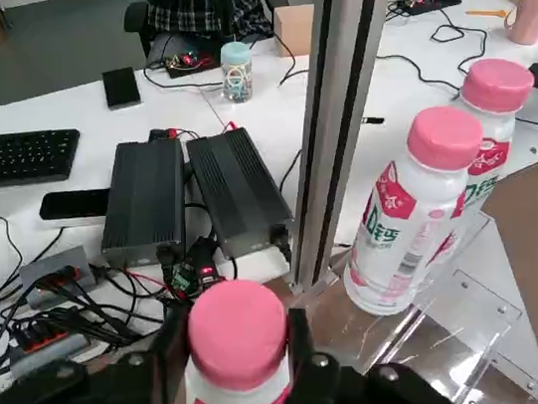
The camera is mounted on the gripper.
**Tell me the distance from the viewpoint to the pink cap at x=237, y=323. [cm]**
14.1 centimetres.

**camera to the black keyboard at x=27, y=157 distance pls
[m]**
0.775 metres.

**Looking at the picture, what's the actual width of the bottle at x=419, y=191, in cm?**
5.7 centimetres.

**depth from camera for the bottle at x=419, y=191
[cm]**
23.9 centimetres.

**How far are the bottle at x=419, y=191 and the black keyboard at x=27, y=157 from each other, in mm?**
787 millimetres.

